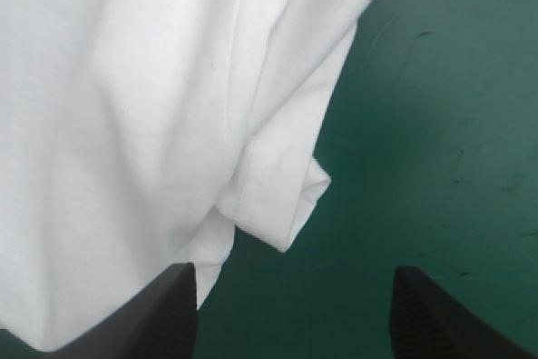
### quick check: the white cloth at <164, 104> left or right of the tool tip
left

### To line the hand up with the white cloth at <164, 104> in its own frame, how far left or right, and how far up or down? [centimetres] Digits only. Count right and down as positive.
-4.8, -4.0

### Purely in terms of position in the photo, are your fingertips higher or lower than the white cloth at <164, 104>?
lower

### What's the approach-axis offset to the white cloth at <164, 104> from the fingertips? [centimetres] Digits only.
6.2

